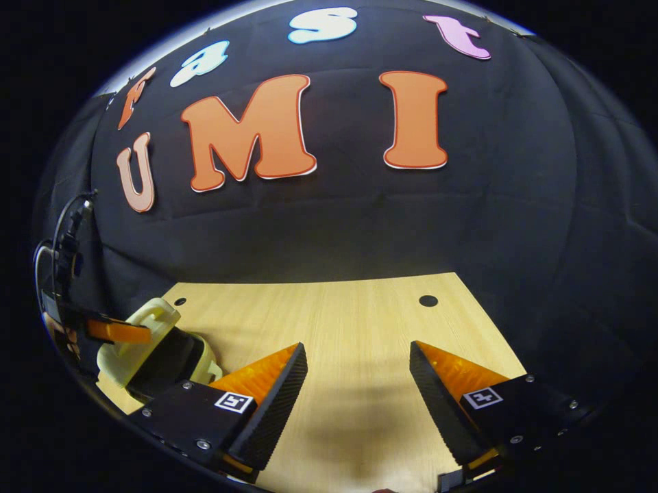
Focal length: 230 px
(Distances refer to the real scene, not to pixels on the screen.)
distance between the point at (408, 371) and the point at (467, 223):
46.4 cm
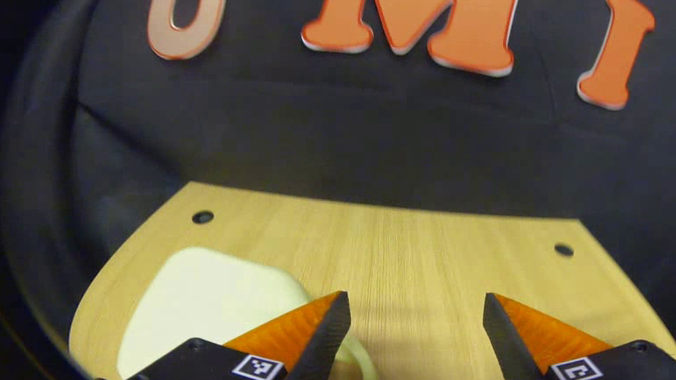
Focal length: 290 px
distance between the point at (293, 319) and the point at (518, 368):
10.7 cm
